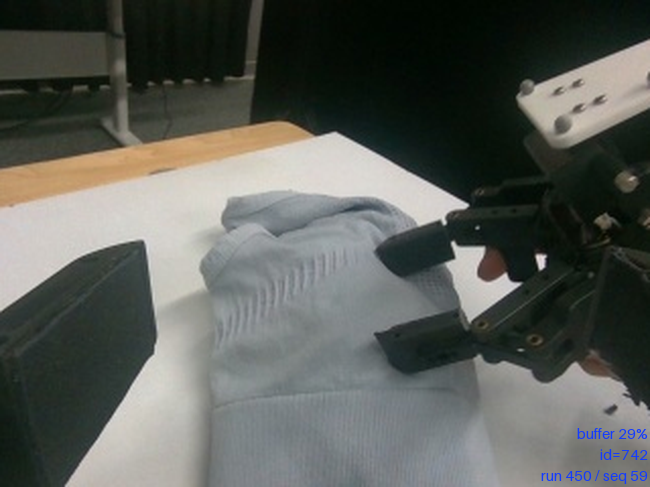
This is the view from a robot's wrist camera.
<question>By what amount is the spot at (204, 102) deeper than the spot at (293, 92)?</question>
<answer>34.3 inches</answer>
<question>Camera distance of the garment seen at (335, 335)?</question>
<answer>8.4 inches</answer>
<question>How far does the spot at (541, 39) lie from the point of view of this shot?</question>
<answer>29.8 inches</answer>
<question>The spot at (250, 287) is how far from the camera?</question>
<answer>9.8 inches</answer>
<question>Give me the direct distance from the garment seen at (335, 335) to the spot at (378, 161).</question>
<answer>15.4 inches</answer>
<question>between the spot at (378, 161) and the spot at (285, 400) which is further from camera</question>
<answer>the spot at (378, 161)</answer>
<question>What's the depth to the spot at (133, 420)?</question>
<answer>9.2 inches</answer>
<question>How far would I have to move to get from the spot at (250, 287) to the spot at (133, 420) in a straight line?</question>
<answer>3.7 inches</answer>
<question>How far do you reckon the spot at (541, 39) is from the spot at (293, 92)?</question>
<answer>32.2 inches</answer>
